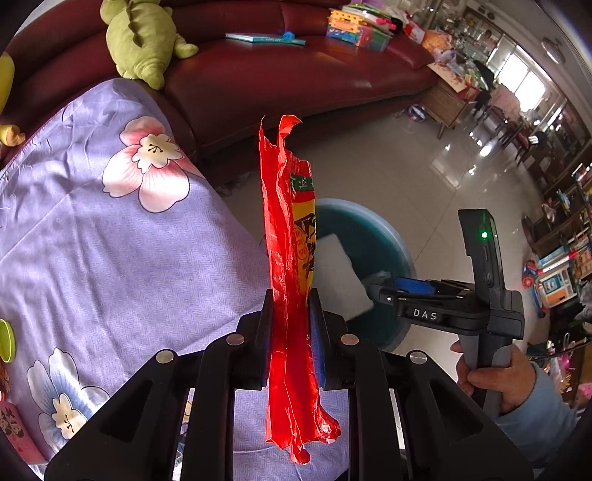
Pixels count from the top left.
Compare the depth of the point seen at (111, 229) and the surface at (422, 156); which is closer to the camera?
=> The point seen at (111, 229).
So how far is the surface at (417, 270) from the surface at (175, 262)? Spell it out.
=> Thirty-six inches.
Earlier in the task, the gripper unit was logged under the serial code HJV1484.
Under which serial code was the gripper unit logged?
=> The gripper unit was logged under the serial code HJV1484.
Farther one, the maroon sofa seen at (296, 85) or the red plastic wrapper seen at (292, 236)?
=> The maroon sofa.
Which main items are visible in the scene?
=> Sofa, plush toy, floral cloth, wrapper, round bin, handheld gripper
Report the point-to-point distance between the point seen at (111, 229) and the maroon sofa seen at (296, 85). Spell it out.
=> Twenty-four inches.
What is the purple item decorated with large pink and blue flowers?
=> A floral cloth
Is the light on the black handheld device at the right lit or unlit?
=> Lit
